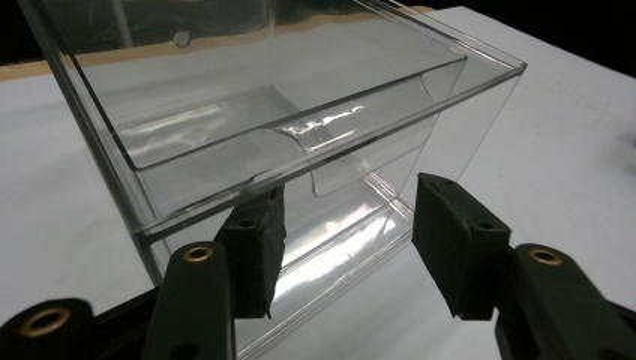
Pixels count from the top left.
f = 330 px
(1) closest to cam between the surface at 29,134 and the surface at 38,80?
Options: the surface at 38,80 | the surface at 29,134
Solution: the surface at 29,134
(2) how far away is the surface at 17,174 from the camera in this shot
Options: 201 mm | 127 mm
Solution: 201 mm
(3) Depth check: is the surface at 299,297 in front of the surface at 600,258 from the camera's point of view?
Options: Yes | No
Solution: Yes
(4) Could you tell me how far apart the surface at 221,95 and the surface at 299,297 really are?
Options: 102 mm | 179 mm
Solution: 179 mm
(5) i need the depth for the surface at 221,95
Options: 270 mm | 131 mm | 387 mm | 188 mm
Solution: 270 mm
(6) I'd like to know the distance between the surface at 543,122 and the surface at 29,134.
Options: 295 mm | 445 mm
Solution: 445 mm
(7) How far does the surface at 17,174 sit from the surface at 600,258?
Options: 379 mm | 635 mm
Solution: 379 mm
